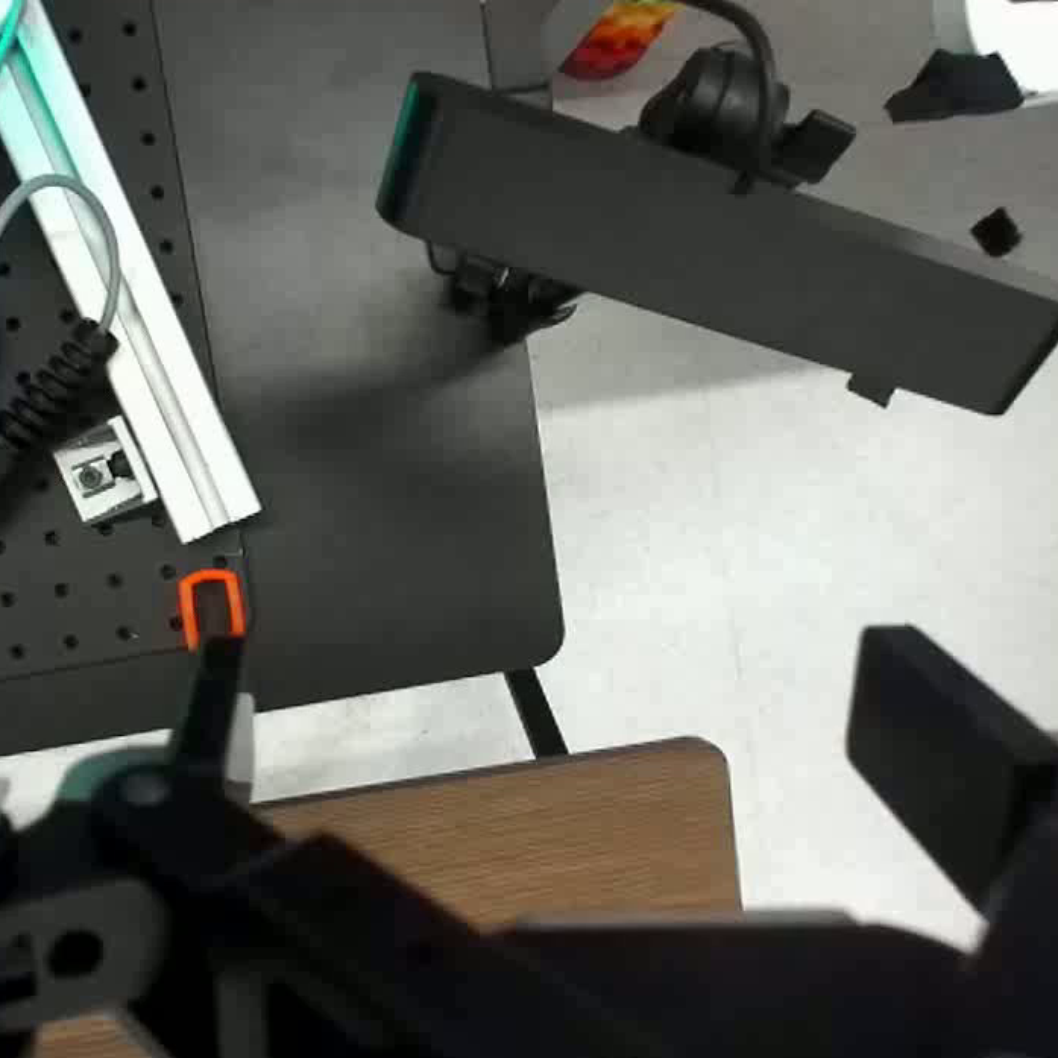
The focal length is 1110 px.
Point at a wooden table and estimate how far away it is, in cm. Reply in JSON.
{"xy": [600, 828], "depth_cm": 62.6}
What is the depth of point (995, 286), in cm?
26.9
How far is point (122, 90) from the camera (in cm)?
52.5
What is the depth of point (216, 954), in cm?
9.5
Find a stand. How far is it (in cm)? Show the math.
Position in the image: (720, 245)
Edges: (386, 168), (1044, 278)
Size in the image = √((1044 − 386)² + (278 − 168)²) = 667 px
Physical size ≈ 16.5 cm
Distance from the camera = focal length × physical size / size in the image = 1110 × 16.5 / 667 = 27.5 cm
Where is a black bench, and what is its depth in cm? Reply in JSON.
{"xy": [384, 532], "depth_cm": 56.2}
